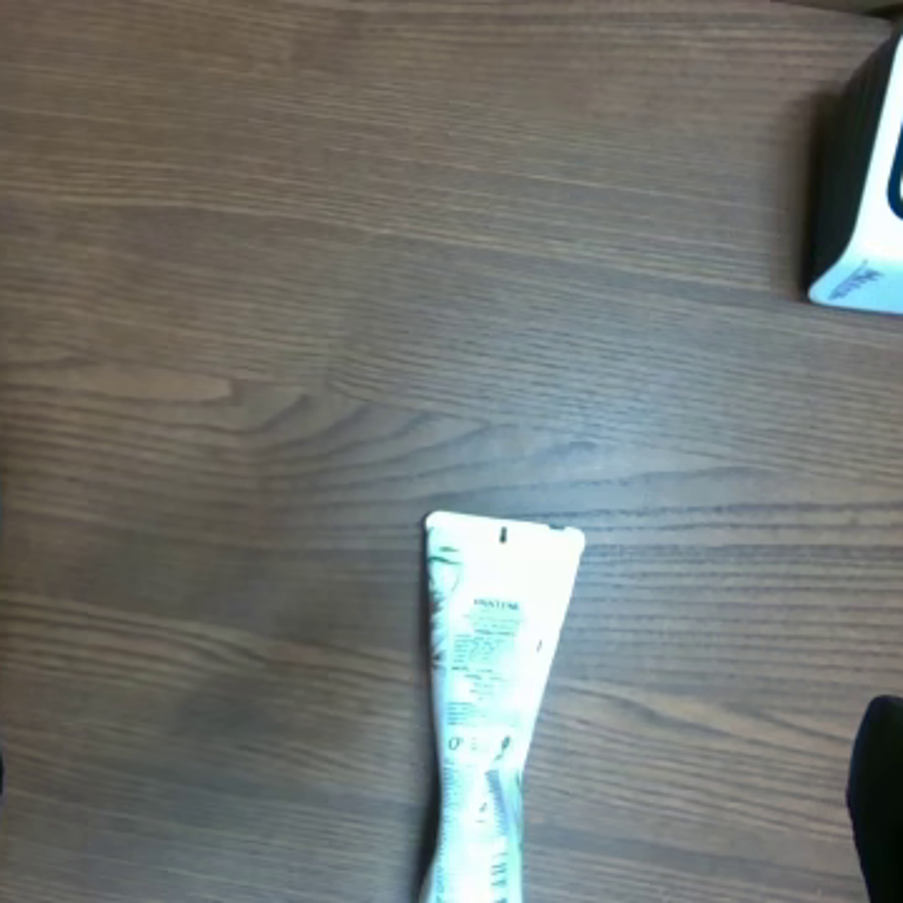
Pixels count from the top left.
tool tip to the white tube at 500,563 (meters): 0.301
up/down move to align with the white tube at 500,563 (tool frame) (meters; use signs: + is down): 0.147
